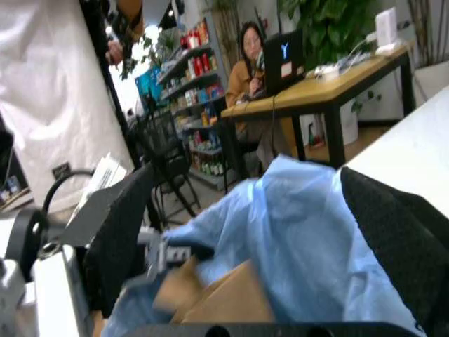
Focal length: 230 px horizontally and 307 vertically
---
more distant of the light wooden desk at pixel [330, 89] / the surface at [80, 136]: light wooden desk at pixel [330, 89]
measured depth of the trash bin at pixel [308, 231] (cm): 20.9
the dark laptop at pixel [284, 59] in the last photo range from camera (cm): 149.1
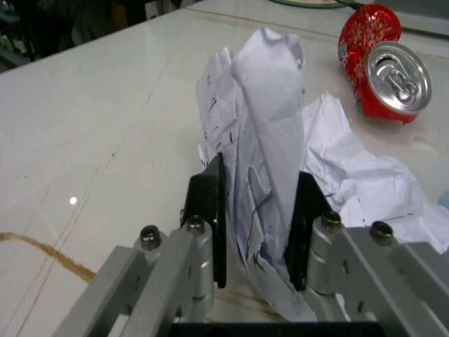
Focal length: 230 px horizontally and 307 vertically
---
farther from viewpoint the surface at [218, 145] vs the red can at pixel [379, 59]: red can at pixel [379, 59]
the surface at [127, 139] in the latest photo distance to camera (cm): 17.9
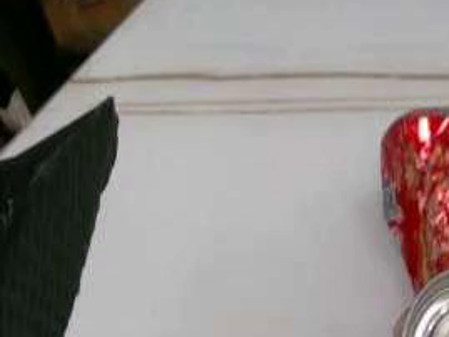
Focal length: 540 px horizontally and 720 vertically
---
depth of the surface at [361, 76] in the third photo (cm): 35.0
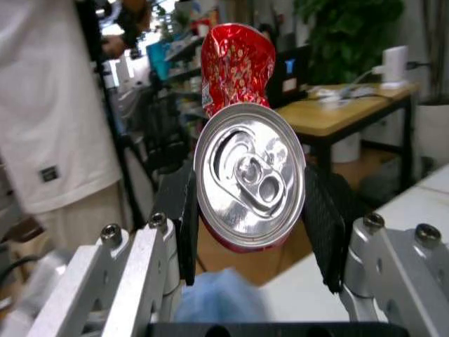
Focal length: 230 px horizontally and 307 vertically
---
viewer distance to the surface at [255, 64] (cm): 14.9
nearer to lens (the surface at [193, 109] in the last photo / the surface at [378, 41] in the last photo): surface at [378, 41] in the last photo
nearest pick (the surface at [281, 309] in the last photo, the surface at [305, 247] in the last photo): surface at [281, 309] in the last photo
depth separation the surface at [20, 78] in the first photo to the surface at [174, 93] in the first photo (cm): 285.9
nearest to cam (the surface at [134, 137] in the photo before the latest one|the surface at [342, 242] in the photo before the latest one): surface at [342, 242] in the photo before the latest one
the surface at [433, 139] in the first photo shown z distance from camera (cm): 31.3
